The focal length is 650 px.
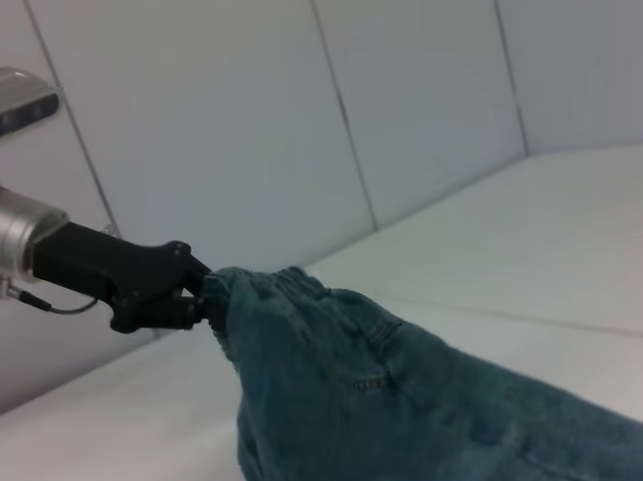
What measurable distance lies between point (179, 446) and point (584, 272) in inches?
16.51

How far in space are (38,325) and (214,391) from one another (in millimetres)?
282

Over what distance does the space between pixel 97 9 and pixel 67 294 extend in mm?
346

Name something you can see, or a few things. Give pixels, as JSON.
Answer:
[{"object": "shorts", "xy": [409, 404]}]

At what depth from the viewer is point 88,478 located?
21.91 inches

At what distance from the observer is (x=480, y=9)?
1093mm

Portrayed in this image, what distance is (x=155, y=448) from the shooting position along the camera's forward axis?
570 millimetres

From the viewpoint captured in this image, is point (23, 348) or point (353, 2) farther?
point (353, 2)

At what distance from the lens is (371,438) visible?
1.404 feet

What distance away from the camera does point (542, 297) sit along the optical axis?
0.623 m

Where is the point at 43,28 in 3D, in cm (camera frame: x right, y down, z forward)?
(-31.6, -24.2, 75.4)

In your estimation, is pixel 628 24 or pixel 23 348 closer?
pixel 23 348

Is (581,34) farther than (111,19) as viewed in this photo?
Yes

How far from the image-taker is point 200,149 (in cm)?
87.1

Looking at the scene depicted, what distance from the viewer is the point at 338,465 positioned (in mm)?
418

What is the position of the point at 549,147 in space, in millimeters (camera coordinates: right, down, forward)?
(408, -166, 1167)

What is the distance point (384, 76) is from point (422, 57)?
0.081 metres

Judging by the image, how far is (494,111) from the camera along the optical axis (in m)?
1.144
